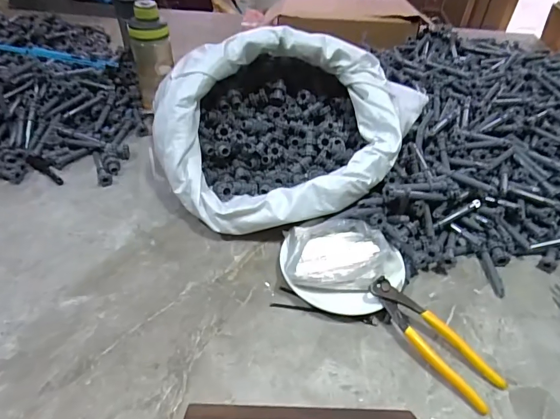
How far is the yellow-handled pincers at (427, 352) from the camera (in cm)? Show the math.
Endpoints: (369, 289), (486, 404)
Physical size ~ 17.9 cm
Size in the image = sqrt((486 - 369)**2 + (404 - 289)**2) = 164 px
Focal length ~ 400 px
Depth = focal length * physical size / size in the image = 400 * 17.9 / 164 = 43.7 cm
